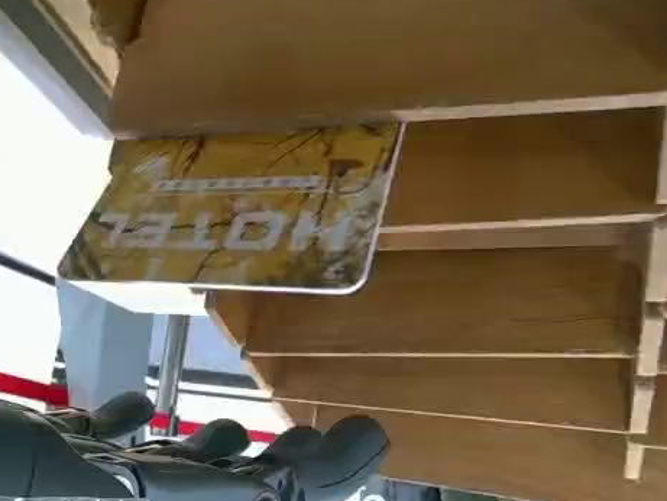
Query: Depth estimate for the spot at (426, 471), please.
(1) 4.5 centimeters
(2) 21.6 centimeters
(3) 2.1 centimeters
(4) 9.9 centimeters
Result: 2
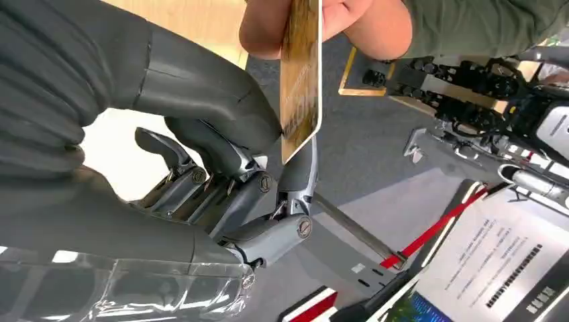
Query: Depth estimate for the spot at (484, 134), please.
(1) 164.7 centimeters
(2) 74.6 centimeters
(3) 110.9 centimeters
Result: 1
